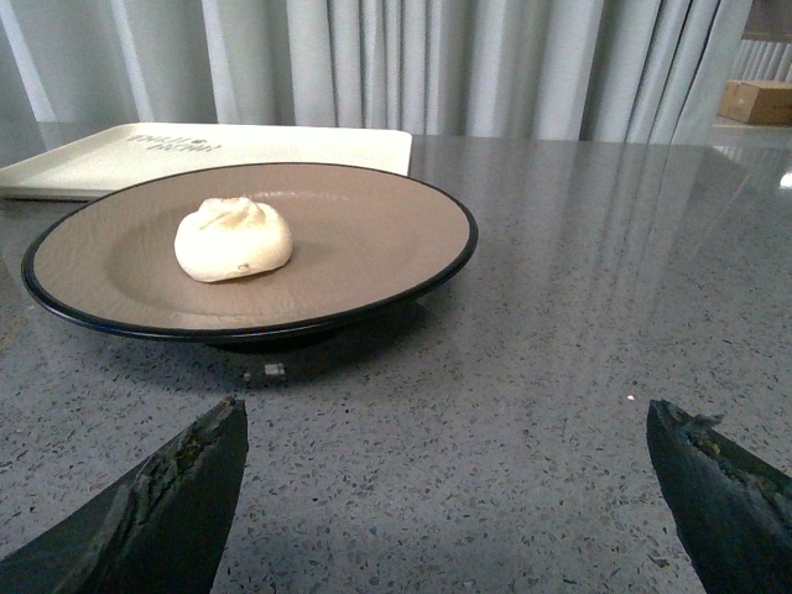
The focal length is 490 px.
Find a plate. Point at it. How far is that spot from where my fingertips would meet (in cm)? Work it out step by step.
Where the fingertips would meet: at (435, 413), depth ≈ 10.0 cm
Plate: at (380, 235), depth ≈ 30.3 cm
Forward = object depth - fingertip depth = 30.3 - 10.0 = 20.3 cm
Right of the fingertips ≈ -1.8 cm
Down from the fingertips ≈ -6.4 cm
Straight-line distance = √(forward² + right² + down²) = √(20.3² + (-1.8)² + (-6.4)²) = 21.4 cm
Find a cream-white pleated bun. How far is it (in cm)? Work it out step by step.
Pixel: (235, 238)
Edges: (175, 247), (286, 226)
Apparent span = √((286 - 175)² + (247 - 226)²) = 113 px
Real span ≈ 5.8 cm
Distance from the camera = focal length × real span / apparent span = 490 × 5.8 / 113 = 25.2 cm
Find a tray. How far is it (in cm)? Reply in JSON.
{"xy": [125, 155], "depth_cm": 56.7}
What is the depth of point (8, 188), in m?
0.43
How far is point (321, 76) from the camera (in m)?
0.67
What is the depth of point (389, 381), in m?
0.23
